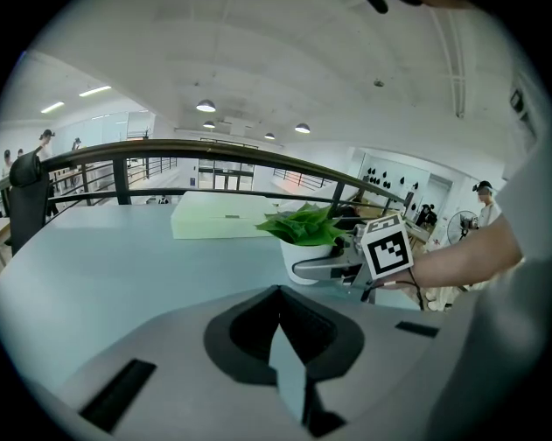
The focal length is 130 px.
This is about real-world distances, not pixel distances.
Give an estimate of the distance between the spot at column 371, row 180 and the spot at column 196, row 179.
Approximately 9.03 meters.

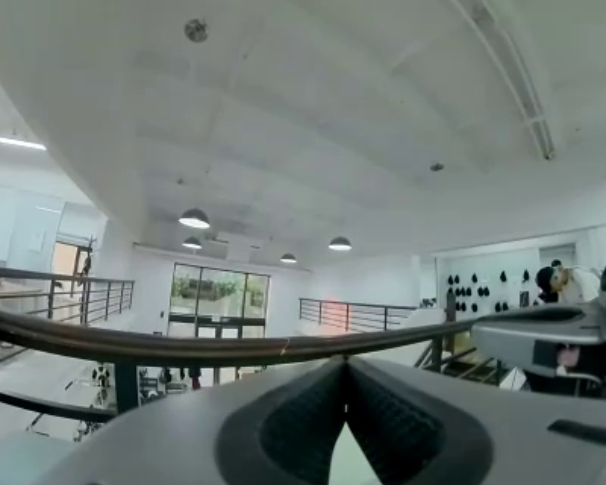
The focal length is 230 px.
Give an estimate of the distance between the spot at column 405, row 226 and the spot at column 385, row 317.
Approximately 2.30 meters.

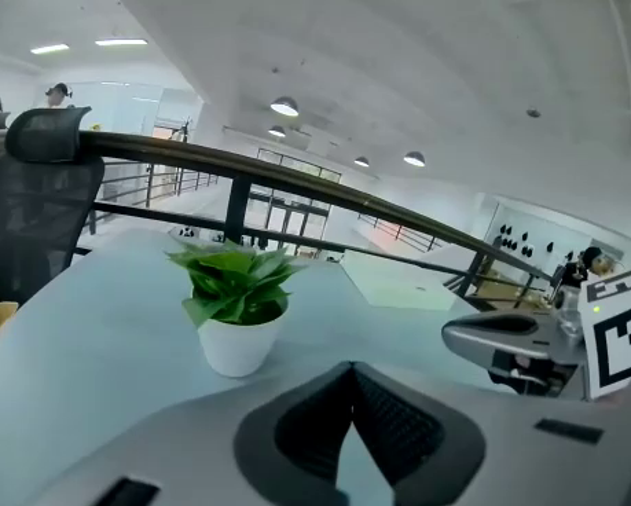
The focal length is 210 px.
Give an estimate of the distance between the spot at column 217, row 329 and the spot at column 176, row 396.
Approximately 0.10 meters.

